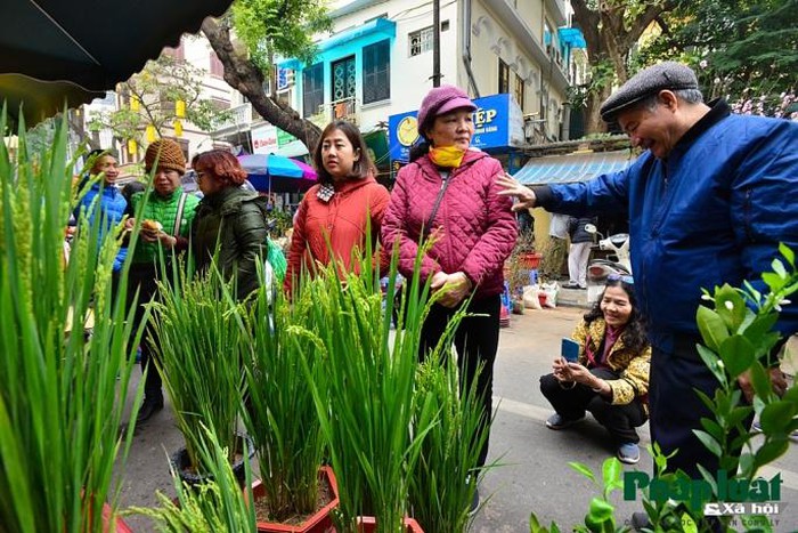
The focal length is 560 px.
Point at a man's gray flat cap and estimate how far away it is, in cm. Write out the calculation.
Position in the image: (649, 87)
Opposite edges: (601, 107), (691, 69)
Apparent size = √((691 − 601)² + (107 − 69)²) = 98 px
Actual size ≈ 28.9 cm
Depth = focal length × actual size ÷ apparent size = 560 × 28.9 ÷ 98 = 165.1 cm
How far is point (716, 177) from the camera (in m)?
1.535
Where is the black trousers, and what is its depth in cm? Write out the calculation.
Position in the image: (469, 349)
Opposite edges: (469, 304), (487, 457)
Apparent size = √((487 − 469)² + (457 − 304)²) = 154 px
Actual size ≈ 59.1 cm
Depth = focal length × actual size ÷ apparent size = 560 × 59.1 ÷ 154 = 214.9 cm
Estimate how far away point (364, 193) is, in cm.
236.0
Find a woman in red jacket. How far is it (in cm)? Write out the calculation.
Position in the image: (457, 233)
Opposite edges: (437, 89), (481, 462)
Apparent size = √((481 − 437)² + (462 − 89)²) = 376 px
Actual size ≈ 140.3 cm
Depth = focal length × actual size ÷ apparent size = 560 × 140.3 ÷ 376 = 209.0 cm
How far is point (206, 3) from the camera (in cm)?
263.3
